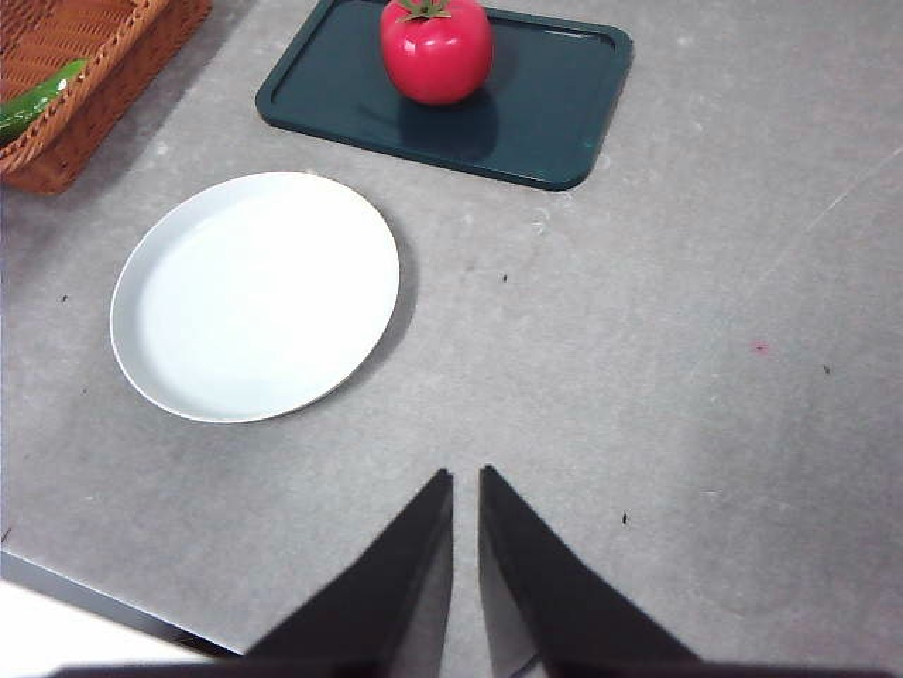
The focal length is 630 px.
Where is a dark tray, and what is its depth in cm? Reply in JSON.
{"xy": [531, 127], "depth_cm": 46.9}
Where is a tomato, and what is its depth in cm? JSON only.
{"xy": [438, 41], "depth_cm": 43.3}
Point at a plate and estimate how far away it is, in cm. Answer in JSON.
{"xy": [256, 297], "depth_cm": 42.0}
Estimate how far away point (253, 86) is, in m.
0.523
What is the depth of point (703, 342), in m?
0.382
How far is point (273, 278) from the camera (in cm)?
42.6
